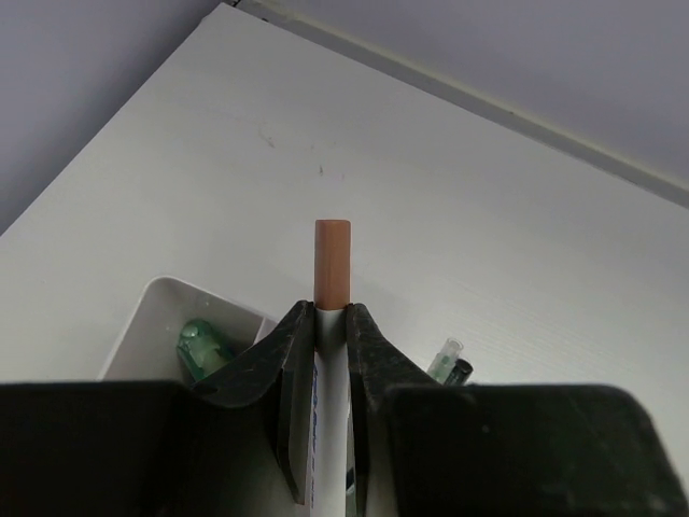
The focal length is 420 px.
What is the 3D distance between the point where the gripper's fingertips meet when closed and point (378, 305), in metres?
0.171

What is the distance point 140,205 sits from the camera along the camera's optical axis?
0.325 metres

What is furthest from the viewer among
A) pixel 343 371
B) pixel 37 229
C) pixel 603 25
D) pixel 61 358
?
pixel 603 25

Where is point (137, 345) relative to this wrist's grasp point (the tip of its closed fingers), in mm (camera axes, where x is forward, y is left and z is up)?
(22, 80, -17)

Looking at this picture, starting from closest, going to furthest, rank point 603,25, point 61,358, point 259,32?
point 61,358
point 603,25
point 259,32

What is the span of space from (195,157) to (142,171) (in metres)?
0.043

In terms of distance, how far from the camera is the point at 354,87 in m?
0.398

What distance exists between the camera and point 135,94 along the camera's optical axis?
365mm

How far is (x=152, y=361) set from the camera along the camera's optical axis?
187mm

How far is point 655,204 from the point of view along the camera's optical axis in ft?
1.279

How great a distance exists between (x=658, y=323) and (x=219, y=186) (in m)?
0.375

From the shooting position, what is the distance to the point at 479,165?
38.1 centimetres

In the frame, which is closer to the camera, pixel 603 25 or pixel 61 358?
pixel 61 358

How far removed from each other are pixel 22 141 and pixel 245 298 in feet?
0.663

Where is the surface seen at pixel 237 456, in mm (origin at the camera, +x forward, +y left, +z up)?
(53, 14, -24)

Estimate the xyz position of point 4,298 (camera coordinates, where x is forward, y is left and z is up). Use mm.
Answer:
(285, 235, -24)

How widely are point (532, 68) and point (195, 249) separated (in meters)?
0.346

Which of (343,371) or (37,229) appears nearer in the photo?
(343,371)

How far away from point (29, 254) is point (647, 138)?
0.542m

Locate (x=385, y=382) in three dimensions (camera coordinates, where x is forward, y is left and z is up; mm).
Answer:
(78, -7, -22)

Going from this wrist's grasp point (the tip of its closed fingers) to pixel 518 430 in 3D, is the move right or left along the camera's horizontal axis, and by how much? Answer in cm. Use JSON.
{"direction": "right", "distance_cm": 1.9}

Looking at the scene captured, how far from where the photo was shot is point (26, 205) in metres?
0.327

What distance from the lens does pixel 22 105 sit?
0.295m

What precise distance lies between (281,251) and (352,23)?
26.8 centimetres

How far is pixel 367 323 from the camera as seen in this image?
0.118 meters

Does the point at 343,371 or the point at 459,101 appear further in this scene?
the point at 459,101

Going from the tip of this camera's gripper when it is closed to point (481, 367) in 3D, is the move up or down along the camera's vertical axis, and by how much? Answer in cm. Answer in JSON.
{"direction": "down", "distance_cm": 6.0}
